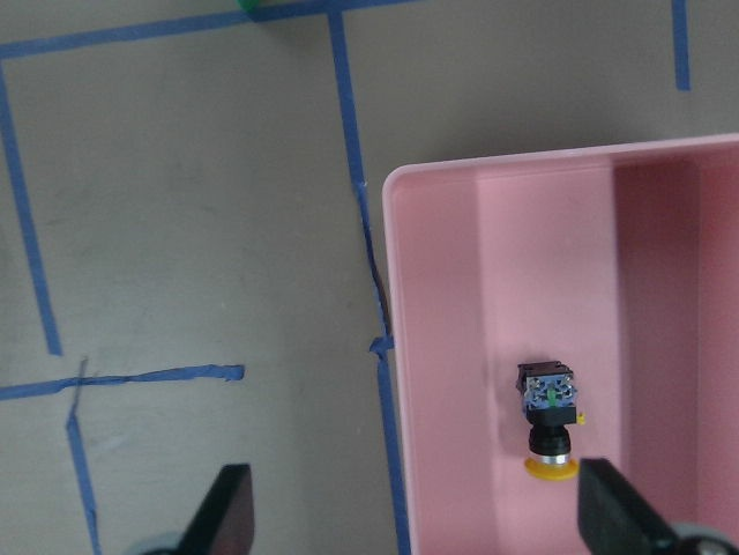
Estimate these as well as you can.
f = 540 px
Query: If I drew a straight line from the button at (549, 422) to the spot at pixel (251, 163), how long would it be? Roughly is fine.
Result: 27 cm.
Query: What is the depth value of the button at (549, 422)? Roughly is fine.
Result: 37 cm.
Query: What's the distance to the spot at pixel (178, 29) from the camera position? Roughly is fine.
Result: 36 cm.
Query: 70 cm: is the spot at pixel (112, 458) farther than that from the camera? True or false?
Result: False.
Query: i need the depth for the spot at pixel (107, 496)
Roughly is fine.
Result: 41 cm.
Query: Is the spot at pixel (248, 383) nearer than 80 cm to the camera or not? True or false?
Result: True.
